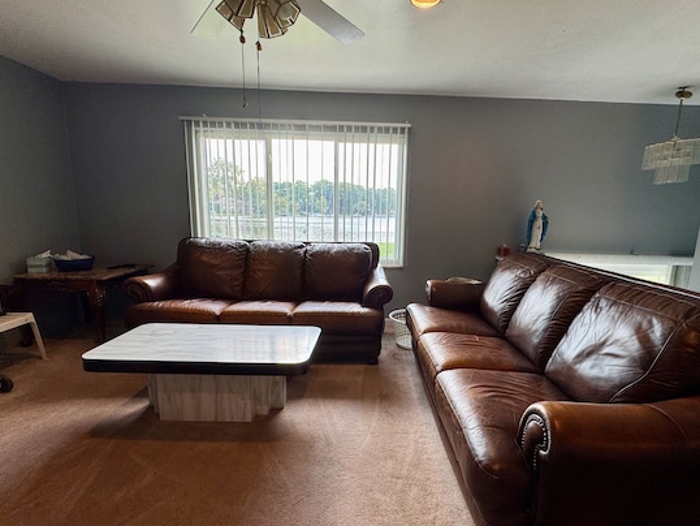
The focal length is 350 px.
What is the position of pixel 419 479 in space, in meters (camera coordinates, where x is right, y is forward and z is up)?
(0.33, 1.56, -1.01)

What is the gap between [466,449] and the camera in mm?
1174

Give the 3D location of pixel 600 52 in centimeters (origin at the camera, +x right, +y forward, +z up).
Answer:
(182, 244, 152)

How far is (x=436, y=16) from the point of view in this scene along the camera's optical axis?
211 cm

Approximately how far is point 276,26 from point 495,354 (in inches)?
77.1

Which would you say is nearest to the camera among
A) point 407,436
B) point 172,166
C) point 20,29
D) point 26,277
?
point 407,436

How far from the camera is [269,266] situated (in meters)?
3.32

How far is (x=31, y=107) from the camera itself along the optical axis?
3.36 metres

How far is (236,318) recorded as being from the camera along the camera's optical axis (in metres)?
2.77

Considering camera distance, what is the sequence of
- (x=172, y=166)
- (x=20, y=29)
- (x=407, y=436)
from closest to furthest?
(x=407, y=436)
(x=20, y=29)
(x=172, y=166)

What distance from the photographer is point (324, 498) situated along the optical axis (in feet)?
4.80

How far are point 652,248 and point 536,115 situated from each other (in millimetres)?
1973

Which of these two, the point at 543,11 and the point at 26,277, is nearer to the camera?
the point at 543,11

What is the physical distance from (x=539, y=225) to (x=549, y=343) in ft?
6.52

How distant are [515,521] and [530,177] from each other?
337cm

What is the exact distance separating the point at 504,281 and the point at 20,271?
406 cm

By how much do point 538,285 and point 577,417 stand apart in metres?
1.28

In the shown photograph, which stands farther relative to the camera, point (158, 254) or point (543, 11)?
point (158, 254)

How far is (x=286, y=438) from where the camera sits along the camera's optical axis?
1.87 m

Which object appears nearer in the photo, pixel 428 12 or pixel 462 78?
pixel 428 12

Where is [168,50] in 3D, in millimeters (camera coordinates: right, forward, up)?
(-1351, 2809, 1599)

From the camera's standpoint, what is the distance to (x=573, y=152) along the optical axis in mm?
3537

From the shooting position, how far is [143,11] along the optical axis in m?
2.24
